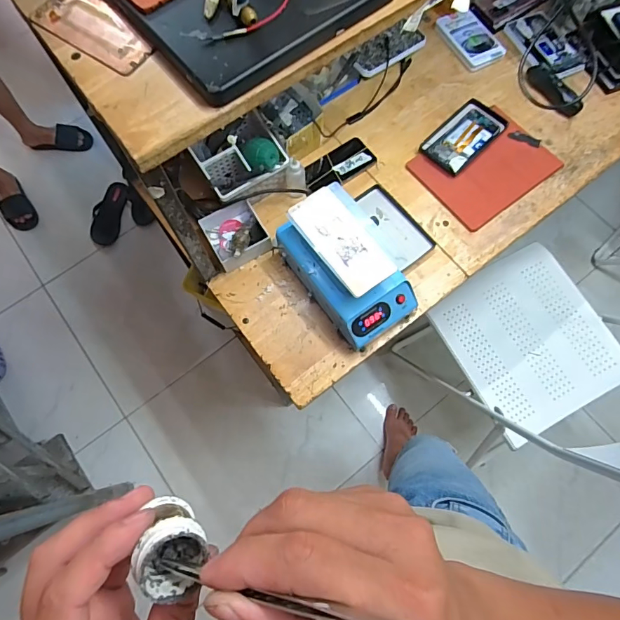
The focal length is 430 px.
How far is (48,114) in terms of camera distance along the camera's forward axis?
1569 mm

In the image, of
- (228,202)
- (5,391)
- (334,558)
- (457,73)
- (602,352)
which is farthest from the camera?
(5,391)

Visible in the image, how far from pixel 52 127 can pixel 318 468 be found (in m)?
1.531

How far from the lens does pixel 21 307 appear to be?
1.496 metres

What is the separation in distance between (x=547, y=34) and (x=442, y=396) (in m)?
0.954

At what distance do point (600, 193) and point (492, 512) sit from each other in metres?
1.326

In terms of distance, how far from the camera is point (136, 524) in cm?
20.1

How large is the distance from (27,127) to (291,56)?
1547 millimetres

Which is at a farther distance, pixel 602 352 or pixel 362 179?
pixel 602 352

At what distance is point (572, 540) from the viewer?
1235 mm

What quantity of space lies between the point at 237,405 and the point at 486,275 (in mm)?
845

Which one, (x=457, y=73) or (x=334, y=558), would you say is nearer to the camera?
(x=334, y=558)

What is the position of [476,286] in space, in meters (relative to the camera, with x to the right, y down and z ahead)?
(0.406, -0.057, 1.057)

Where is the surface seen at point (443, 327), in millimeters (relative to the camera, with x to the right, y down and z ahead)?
(318, 43, 1035)

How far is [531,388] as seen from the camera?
100.0 cm

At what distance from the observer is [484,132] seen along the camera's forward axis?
2.764ft

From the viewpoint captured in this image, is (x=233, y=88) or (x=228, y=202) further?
(x=228, y=202)

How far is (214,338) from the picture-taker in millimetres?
1434

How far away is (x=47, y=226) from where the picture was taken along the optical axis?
156.9 cm

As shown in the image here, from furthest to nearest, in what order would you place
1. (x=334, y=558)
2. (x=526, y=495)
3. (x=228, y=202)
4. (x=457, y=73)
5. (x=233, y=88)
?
(x=526, y=495) > (x=457, y=73) > (x=228, y=202) > (x=233, y=88) > (x=334, y=558)

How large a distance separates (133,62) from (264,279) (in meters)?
0.413

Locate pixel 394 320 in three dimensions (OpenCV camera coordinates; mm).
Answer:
(144, 17, 737)

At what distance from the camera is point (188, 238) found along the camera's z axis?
67.0 cm
